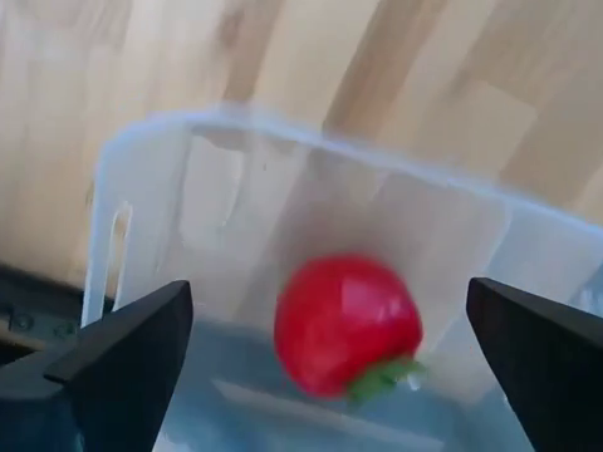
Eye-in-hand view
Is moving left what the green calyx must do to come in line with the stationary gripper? yes
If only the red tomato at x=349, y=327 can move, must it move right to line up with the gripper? no
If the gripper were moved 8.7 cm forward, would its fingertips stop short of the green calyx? no
